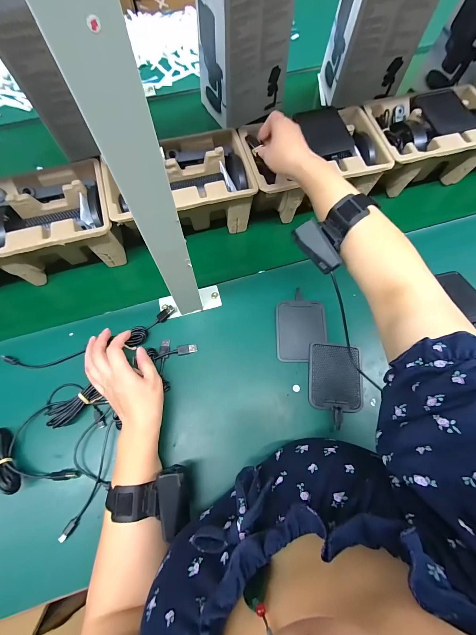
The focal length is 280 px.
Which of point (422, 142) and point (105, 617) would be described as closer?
point (105, 617)

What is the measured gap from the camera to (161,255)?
0.972 ft

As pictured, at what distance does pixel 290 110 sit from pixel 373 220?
576mm

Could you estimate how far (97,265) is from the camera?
509mm

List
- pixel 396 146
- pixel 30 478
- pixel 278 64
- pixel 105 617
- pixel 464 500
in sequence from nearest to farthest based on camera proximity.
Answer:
pixel 464 500 < pixel 105 617 < pixel 30 478 < pixel 396 146 < pixel 278 64

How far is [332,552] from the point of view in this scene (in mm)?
168

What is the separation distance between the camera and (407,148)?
46.4 cm

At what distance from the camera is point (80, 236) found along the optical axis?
389 mm

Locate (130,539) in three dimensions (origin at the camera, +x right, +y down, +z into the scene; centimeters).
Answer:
(-12.3, 25.2, 31.4)

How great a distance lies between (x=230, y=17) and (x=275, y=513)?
675 millimetres

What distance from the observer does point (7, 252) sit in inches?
14.73

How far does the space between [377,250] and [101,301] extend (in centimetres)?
54.1

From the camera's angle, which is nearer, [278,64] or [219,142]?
[219,142]

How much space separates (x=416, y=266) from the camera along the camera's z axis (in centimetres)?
30.7

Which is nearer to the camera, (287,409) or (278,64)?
(287,409)

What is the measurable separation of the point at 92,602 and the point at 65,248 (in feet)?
1.491

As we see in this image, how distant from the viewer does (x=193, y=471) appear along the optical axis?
0.370 m

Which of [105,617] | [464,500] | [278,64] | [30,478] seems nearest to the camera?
[464,500]

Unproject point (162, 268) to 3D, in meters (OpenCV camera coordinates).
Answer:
(-0.086, -0.056, 0.315)

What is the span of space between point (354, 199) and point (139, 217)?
246 mm

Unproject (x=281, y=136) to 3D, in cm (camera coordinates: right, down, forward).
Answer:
(5.8, -23.8, 36.5)

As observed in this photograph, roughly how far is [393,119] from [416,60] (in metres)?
0.313

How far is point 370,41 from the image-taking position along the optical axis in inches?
20.82
